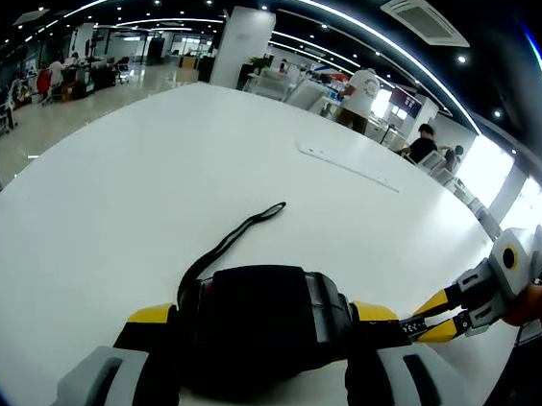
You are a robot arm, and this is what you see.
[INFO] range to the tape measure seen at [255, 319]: 0.2 feet
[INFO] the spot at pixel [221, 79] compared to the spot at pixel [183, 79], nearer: The spot at pixel [183, 79]
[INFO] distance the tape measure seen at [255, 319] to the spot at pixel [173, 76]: 18.3 feet
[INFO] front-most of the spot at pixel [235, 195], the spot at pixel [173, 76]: The spot at pixel [235, 195]
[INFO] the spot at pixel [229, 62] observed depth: 14.2 feet
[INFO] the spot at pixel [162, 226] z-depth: 0.6 feet
